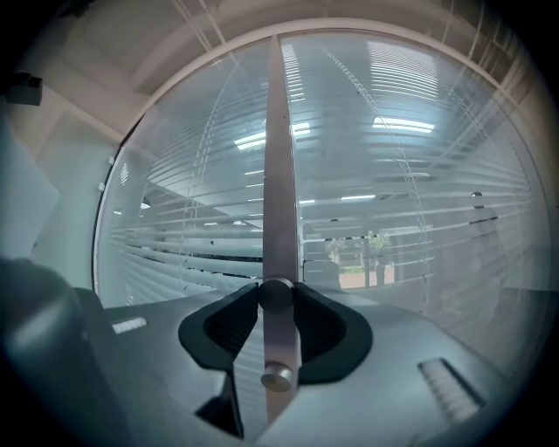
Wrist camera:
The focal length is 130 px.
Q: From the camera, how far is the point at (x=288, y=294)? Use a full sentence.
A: Seen from the camera, the point at (x=288, y=294) lies at a depth of 96 millimetres.
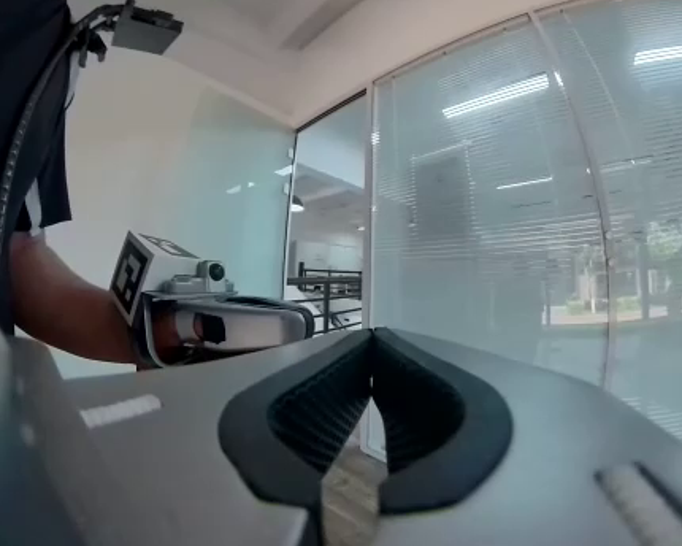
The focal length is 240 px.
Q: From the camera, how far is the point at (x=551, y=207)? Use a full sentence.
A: Seen from the camera, the point at (x=551, y=207) lies at a depth of 660 millimetres.
